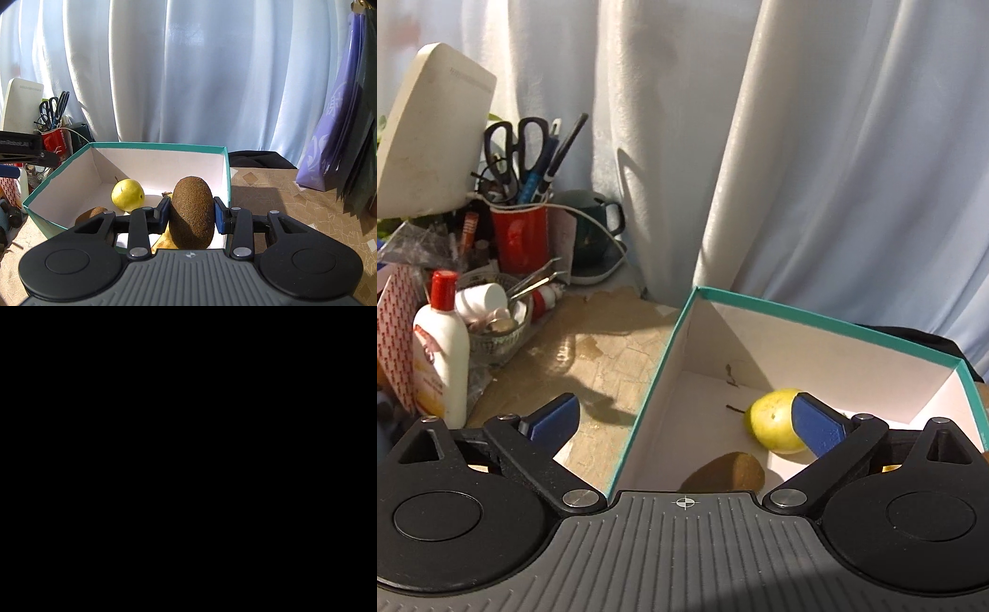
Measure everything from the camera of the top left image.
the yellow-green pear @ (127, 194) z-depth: 29 cm
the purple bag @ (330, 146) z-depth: 27 cm
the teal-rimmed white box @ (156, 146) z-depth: 31 cm
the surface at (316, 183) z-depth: 32 cm
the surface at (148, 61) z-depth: 40 cm
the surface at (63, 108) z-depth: 42 cm
